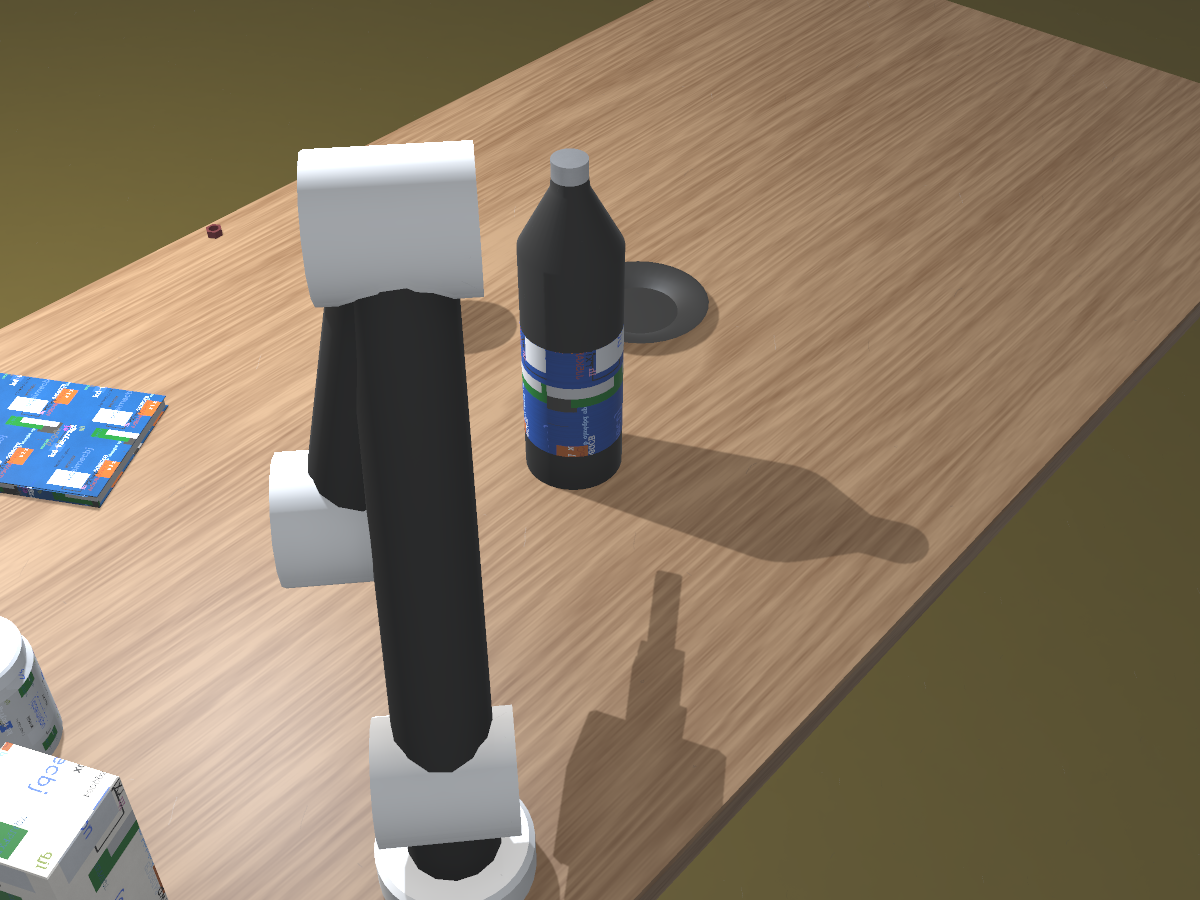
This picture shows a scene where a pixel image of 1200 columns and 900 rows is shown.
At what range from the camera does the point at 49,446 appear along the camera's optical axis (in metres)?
1.260

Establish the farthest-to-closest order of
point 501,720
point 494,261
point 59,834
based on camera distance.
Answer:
1. point 494,261
2. point 501,720
3. point 59,834

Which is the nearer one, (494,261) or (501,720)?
(501,720)

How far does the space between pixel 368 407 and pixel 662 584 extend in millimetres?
459

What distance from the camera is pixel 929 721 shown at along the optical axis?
2.020 metres

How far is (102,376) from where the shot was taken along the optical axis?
1.355 metres

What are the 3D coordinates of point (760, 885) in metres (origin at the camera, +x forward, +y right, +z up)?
(1.823, 0.212, -0.575)

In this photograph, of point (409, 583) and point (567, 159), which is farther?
point (567, 159)

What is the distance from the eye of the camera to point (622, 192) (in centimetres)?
160.8

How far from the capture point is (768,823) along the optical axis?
1893mm

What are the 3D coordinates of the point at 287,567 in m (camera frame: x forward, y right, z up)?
(0.808, -0.183, -0.069)

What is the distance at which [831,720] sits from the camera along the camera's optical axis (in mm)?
2021

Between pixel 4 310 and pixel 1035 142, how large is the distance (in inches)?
79.87

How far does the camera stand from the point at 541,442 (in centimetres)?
121.2

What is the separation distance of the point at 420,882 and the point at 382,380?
1.194 ft

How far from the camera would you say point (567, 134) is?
1.708 meters

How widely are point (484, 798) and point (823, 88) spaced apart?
1225 mm
